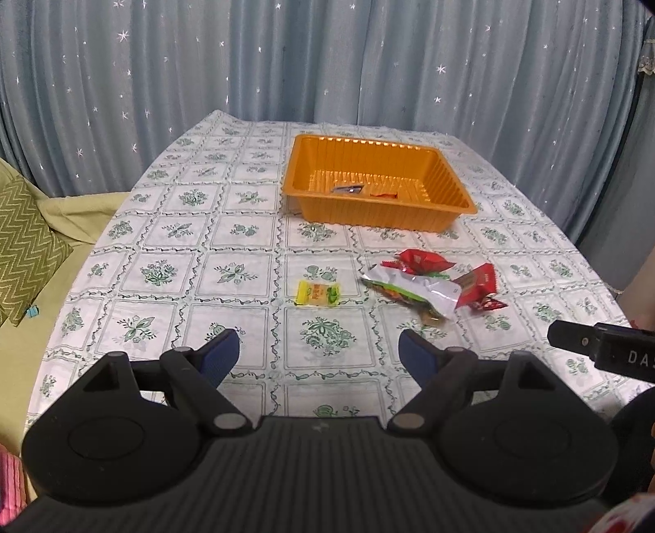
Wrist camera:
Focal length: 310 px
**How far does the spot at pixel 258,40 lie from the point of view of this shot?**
68.3 centimeters

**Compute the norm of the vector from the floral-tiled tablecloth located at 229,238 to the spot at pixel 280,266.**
8.9 centimeters

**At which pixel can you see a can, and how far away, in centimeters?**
I can't see the can here.

